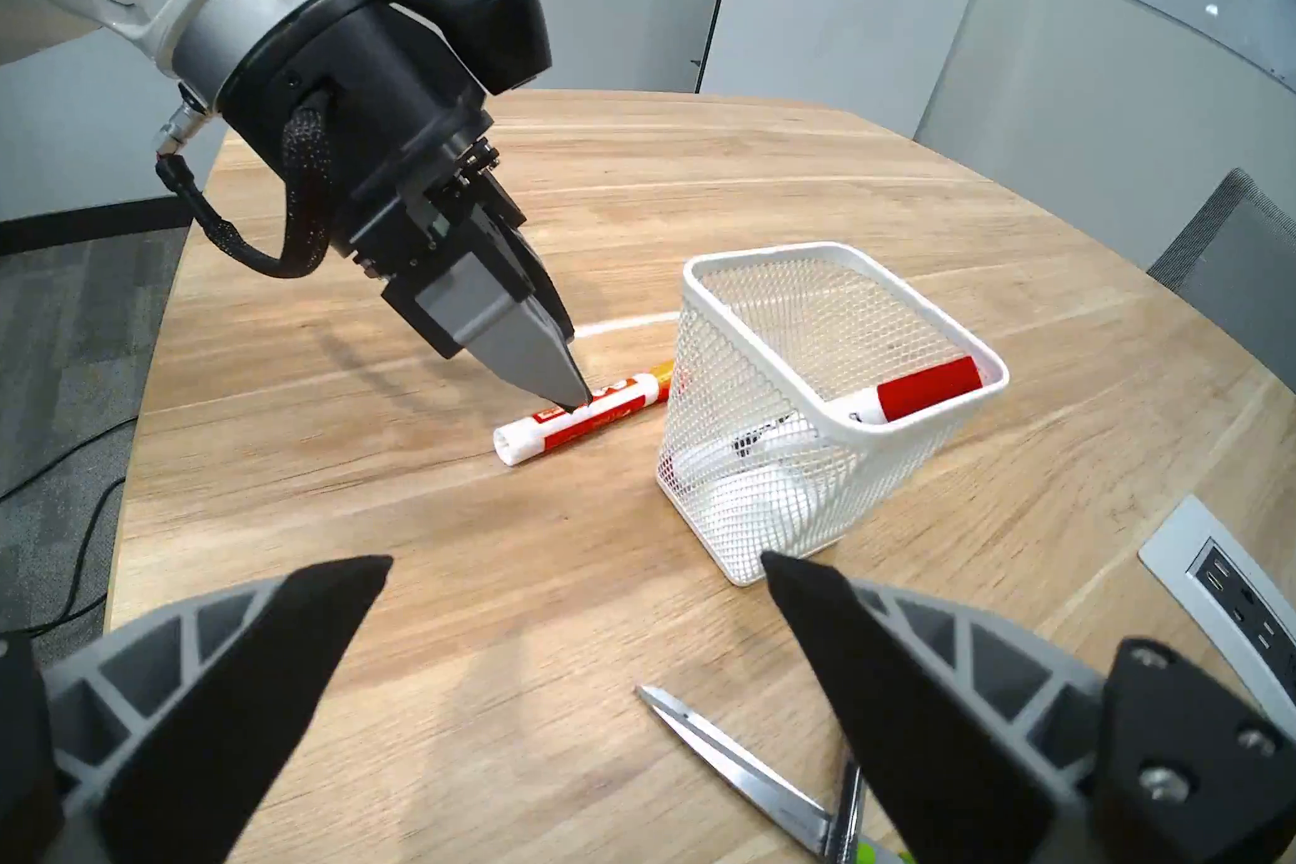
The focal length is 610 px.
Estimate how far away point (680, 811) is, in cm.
18.5
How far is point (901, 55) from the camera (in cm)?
223.4
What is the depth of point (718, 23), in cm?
188.8
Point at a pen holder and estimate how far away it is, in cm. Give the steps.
Position in the image: (785, 330)
Endpoints: (664, 492), (897, 278)
Apparent span = sqrt((897 - 664)^2 + (492 - 278)^2) = 316 px
Actual span ≈ 13.3 cm
Depth = focal length * actual span / apparent span = 610 * 13.3 / 316 = 25.7 cm
